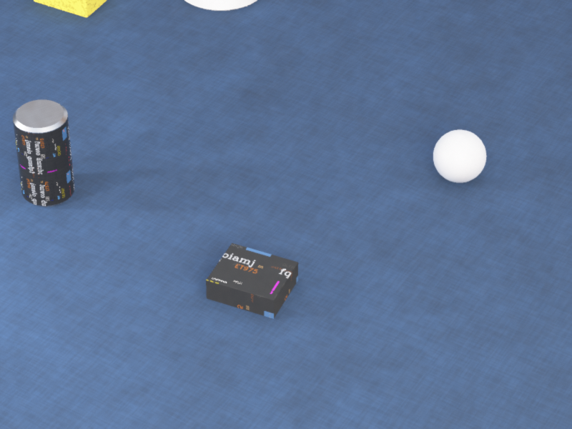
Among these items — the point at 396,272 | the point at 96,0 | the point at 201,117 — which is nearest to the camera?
the point at 396,272

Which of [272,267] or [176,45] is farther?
[176,45]

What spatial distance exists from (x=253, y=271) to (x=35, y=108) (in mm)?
341

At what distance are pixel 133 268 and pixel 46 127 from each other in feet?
0.650

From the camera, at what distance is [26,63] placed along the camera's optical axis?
2.282m

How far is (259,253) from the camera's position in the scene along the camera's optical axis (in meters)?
1.933

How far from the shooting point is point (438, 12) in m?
2.390

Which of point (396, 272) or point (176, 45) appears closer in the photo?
point (396, 272)

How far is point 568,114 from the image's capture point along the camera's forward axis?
2200 mm

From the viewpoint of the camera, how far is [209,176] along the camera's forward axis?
2.093 m

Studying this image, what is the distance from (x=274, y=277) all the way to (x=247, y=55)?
50.0cm

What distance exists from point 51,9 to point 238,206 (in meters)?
0.527

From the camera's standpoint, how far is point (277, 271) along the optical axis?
1.909m

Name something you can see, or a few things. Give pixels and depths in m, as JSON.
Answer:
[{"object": "ball", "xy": [459, 156], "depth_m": 2.041}, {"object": "box", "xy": [252, 280], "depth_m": 1.896}]

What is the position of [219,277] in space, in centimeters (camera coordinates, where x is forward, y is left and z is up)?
(189.9, 7.6, -7.3)

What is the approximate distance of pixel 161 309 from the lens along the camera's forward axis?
6.242 ft

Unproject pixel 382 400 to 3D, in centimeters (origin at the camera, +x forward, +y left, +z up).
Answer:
(179.4, -10.5, -20.2)

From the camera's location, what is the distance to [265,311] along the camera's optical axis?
6.195 ft
